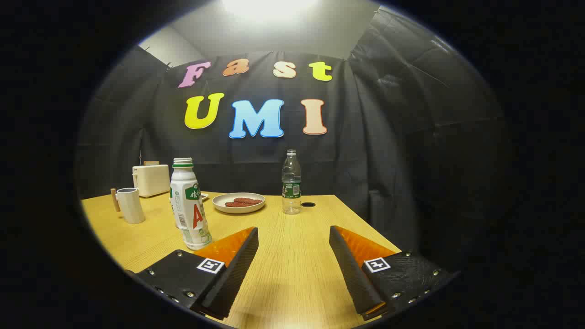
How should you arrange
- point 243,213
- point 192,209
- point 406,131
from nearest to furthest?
point 192,209
point 243,213
point 406,131

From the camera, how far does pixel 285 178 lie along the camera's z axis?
457mm

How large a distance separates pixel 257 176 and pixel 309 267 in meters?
0.769

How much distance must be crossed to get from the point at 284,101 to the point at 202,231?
953mm

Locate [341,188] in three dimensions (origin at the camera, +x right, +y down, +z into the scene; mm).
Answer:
(279, 126, 903)

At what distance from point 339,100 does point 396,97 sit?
0.409 meters

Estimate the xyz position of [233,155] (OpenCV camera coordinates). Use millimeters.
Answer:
(-401, -111, 882)

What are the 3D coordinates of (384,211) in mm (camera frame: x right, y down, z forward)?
(477, 257, 693)

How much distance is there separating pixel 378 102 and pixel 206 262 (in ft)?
3.330

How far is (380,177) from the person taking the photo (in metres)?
0.738

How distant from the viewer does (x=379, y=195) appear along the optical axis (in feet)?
2.412

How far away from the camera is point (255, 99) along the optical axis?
2.888 feet

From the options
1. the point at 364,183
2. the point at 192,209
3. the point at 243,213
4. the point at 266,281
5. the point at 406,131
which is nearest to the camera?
the point at 266,281

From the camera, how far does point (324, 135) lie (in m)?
0.924

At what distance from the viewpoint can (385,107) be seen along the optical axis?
681 millimetres

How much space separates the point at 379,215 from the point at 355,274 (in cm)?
80.6

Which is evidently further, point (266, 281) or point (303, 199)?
point (303, 199)

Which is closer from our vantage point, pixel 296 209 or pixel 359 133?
pixel 296 209

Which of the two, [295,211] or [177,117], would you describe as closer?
[295,211]

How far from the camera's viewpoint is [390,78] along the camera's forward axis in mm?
595

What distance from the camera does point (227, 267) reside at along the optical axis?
6.9 centimetres

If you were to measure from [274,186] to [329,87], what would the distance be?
0.882 meters

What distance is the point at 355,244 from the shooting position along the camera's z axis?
10.3 cm
